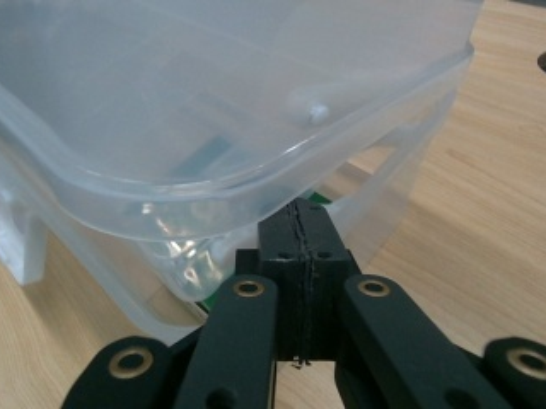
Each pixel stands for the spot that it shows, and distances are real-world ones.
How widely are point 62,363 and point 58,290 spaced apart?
0.05 meters

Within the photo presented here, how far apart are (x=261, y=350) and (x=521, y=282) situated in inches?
8.78

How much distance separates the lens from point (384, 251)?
0.798 ft

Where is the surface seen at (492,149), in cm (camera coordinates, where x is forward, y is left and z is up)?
(28.5, -16.5, 4.2)

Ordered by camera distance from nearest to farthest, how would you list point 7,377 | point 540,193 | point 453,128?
point 7,377 < point 540,193 < point 453,128

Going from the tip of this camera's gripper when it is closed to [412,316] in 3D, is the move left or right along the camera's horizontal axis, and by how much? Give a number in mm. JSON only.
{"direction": "right", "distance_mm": 20}

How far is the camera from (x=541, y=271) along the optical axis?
0.736 ft

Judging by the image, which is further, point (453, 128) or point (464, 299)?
point (453, 128)

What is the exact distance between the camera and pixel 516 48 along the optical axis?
0.36m

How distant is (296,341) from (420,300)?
0.541 feet

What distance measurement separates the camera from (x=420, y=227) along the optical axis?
251 millimetres

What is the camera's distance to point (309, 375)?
202 millimetres

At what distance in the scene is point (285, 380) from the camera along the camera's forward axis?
0.20m

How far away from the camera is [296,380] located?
201 mm

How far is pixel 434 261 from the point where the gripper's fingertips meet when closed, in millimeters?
159

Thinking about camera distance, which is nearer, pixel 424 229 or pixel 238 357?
pixel 238 357

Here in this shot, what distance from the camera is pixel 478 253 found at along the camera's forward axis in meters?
0.23

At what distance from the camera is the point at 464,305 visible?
216mm

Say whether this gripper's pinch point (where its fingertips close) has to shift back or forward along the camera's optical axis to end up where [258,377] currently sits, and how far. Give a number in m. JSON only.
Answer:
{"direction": "back", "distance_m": 0.063}

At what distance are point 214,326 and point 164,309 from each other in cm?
19.0

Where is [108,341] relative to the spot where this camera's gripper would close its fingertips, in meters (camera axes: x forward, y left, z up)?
(0.110, 0.105, -0.078)

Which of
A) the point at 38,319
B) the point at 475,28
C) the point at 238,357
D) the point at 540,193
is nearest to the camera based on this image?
the point at 238,357

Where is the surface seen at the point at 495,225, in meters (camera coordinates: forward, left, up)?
(0.246, -0.144, -0.014)

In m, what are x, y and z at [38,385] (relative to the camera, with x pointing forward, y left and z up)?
(0.210, 0.137, -0.107)

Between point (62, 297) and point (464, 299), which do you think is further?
point (62, 297)

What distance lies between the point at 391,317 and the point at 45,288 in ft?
0.85

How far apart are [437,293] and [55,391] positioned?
0.23 metres
